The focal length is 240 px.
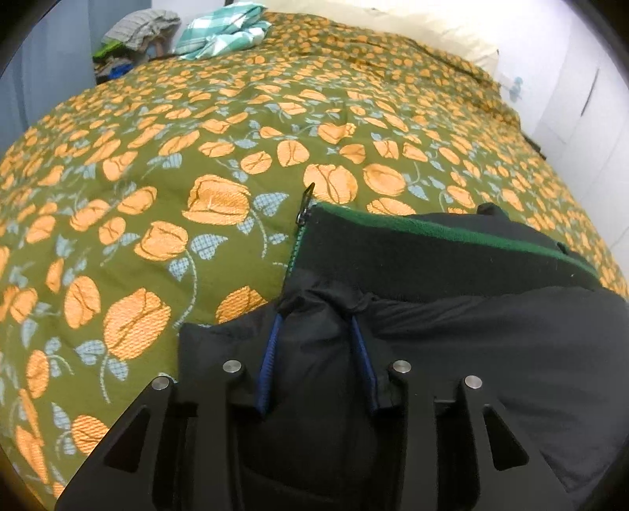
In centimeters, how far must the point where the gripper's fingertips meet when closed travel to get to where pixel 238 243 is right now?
6.4

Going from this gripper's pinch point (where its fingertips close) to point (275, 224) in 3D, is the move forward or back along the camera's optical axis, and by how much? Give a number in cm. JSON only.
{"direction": "forward", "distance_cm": 2.5}

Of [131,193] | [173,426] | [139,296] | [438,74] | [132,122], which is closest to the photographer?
[173,426]

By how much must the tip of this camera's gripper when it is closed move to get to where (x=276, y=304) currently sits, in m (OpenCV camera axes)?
(-0.018, -0.014, -0.015)

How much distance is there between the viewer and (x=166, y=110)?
25.7 cm

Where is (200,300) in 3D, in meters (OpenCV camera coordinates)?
(-0.059, 0.021, 0.116)

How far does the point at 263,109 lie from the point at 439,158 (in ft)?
0.789

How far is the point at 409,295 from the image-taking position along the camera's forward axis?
122 millimetres

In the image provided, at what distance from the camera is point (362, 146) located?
24.4cm

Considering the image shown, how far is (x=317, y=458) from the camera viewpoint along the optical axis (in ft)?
0.206

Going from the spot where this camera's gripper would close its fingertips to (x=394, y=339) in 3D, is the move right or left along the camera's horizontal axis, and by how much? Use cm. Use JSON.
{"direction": "right", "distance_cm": 4.0}

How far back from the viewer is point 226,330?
105 millimetres

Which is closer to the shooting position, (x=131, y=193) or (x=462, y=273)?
(x=462, y=273)

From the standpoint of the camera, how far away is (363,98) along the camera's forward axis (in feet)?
1.214

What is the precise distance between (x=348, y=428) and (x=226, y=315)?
7.8cm

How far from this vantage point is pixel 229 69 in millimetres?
475

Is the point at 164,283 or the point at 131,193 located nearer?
the point at 164,283

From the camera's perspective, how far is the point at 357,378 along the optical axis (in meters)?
0.089

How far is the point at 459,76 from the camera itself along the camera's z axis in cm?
72.0

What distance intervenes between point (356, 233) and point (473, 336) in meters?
0.083

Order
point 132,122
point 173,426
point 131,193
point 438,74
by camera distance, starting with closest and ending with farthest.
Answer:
point 173,426
point 131,193
point 132,122
point 438,74

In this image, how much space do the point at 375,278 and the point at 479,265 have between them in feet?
0.208

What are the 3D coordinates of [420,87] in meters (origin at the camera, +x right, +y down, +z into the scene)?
(0.396, -0.650, 0.669)

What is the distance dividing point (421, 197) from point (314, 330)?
16.9 centimetres

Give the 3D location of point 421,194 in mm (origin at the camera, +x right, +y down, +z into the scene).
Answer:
(103, -63, 209)

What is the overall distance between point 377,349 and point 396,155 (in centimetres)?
23.5

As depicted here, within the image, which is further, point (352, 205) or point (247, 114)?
point (247, 114)
